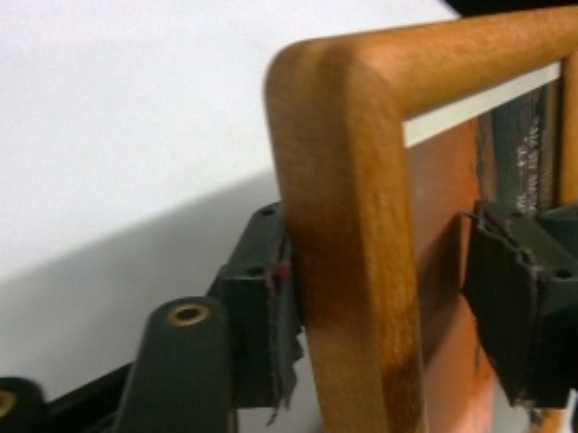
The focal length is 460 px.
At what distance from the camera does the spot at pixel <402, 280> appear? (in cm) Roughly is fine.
Roughly 8 cm.
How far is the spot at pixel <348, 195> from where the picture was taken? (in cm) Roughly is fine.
Roughly 7 cm.
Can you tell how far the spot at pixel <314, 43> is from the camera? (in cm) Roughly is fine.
Roughly 7 cm.
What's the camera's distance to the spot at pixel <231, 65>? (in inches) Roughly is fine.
Roughly 11 in.
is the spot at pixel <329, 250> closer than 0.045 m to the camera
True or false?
False.
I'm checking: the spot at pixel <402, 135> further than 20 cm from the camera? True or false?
False.
